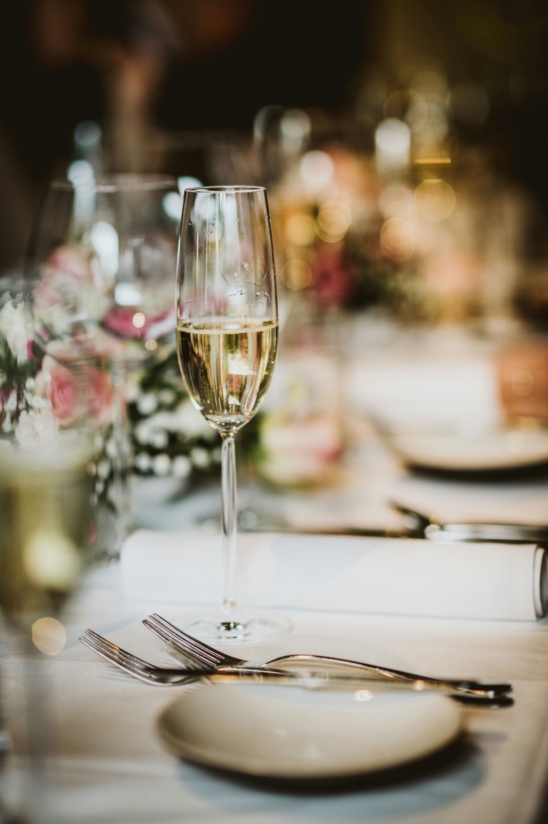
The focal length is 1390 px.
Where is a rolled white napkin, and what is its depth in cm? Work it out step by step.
Position in the image: (341, 572)
Opposite edges: (120, 563), (545, 583)
Size in pixels = √((545 - 120)² + (583 - 563)²) = 425 px
Physical size ≈ 23.2 cm
Depth = focal length · physical size / size in pixels = 1390 · 23.2 / 425 = 75.9 cm
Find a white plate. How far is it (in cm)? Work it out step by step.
Position in the image: (306, 728)
Opposite edges: (158, 728), (460, 728)
Size in pixels = 460 - 158 = 302 px
Physical size ≈ 12.5 cm
Depth = focal length · physical size / size in pixels = 1390 · 12.5 / 302 = 57.5 cm
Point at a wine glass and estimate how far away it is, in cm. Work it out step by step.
Position in the image: (229, 354)
Opposite edges: (222, 186), (235, 641)
Size in pixels = √((235 - 222)² + (641 - 186)²) = 455 px
Physical size ≈ 23.5 cm
Depth = focal length · physical size / size in pixels = 1390 · 23.5 / 455 = 71.8 cm
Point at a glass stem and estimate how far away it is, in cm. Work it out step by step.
Position in the image: (229, 518)
Opposite edges: (227, 434), (229, 609)
Size in pixels = √((229 - 227)² + (609 - 434)²) = 175 px
Physical size ≈ 9.1 cm
Depth = focal length · physical size / size in pixels = 1390 · 9.1 / 175 = 72.3 cm
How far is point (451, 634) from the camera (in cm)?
71.3
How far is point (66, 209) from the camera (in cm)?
87.0
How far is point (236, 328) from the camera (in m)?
0.727
